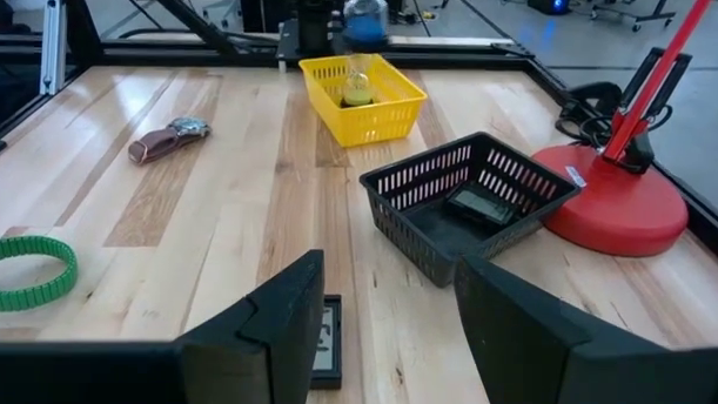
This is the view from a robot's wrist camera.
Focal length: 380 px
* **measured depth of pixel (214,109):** 51.2cm
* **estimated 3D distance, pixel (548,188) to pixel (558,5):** 437.6cm
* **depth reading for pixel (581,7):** 403.4cm
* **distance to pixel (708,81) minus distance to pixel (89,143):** 247.7cm
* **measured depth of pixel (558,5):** 380.3cm
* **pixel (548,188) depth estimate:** 33.9cm
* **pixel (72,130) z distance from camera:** 45.6cm
